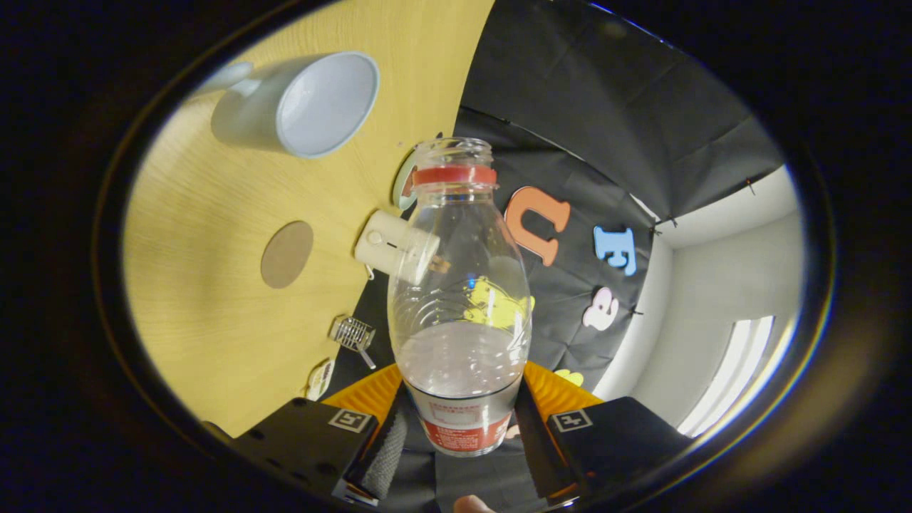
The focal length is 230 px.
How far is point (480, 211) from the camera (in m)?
0.089
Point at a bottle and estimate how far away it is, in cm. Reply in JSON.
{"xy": [457, 300], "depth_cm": 8.4}
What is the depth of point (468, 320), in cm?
8.4
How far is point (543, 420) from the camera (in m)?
0.070
